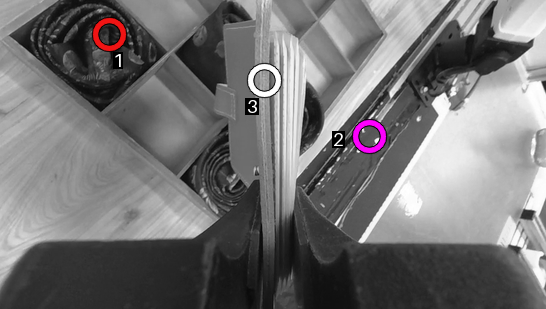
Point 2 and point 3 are 40.7cm apart.
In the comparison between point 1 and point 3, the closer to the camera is point 3.
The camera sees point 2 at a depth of 47.2cm.
